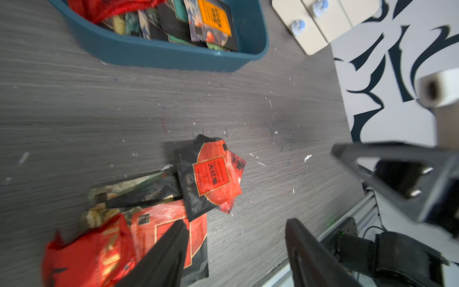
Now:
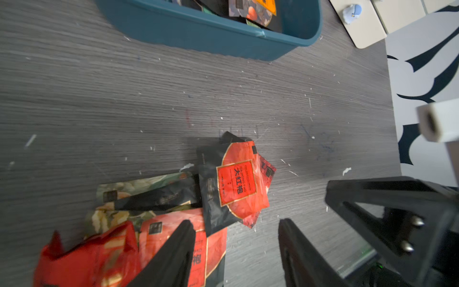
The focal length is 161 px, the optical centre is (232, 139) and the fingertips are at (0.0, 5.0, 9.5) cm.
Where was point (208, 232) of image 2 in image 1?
[190, 218]
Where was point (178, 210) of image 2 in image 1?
[162, 203]
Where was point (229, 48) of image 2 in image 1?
[194, 65]
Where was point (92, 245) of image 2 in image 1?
[92, 234]
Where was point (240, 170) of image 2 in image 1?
[213, 165]
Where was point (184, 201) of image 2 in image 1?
[167, 195]
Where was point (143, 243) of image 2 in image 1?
[134, 233]
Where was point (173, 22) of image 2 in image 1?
[144, 50]
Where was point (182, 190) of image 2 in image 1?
[164, 186]
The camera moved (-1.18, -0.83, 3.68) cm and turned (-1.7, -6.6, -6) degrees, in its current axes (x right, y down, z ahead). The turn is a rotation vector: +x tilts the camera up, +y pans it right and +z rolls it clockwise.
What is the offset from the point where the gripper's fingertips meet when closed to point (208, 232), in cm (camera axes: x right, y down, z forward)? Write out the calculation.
Match in image 1: (190, 218)
Lens distortion: small
With the camera's turn undone = (190, 218) rotated by (1.7, 6.6, 6) degrees = (202, 207)
Disparity in y = 207 - 232 = -25 px
Pixels from centre = 207 - 139 = 68 px
Depth = (focal length * move down - pixels from centre * move ahead) / disparity = (161 * (-0.83) - 68 * 3.68) / (-25) = (-133.63 - 250.24) / (-25) = -383.87 / (-25) = 15.4 cm
Right of the camera ~ -2.3 cm
Down from the camera ~ 8.4 cm
Offset = (right, down, depth) - fingertips = (-2.3, 8.4, 15.4) - (0.0, 5.0, 9.5) = (-2.3, 3.4, 5.9) cm
Would the fingertips close on that exact spot? no
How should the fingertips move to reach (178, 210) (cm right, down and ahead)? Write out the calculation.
Match in image 1: (162, 203)
Lens distortion: small, but non-square pixels can throw off triangulation
Depth by eye ~ 14.9 cm
Right of the camera ~ -5.0 cm
Down from the camera ~ 6.2 cm
Offset = (right, down, depth) - fingertips = (-5.0, 6.2, 14.9) - (0.0, 5.0, 9.5) = (-5.0, 1.2, 5.4) cm
Would the fingertips close on that exact spot? no
